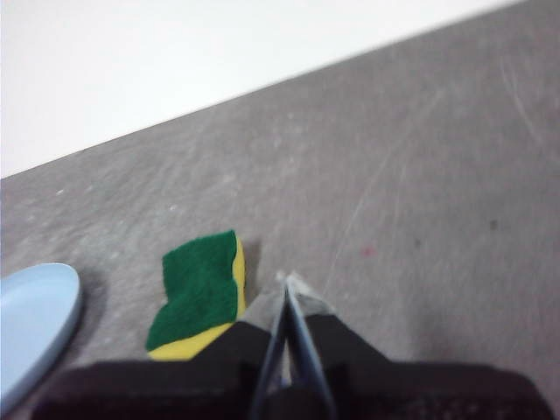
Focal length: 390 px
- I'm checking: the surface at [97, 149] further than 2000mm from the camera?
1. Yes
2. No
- 2
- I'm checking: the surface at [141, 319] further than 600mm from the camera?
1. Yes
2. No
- 2
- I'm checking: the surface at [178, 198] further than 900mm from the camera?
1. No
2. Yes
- 1
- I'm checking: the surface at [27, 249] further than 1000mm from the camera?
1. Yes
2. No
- 2
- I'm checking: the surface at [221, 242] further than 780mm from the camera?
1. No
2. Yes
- 1
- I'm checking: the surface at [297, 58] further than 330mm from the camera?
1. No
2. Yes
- 2
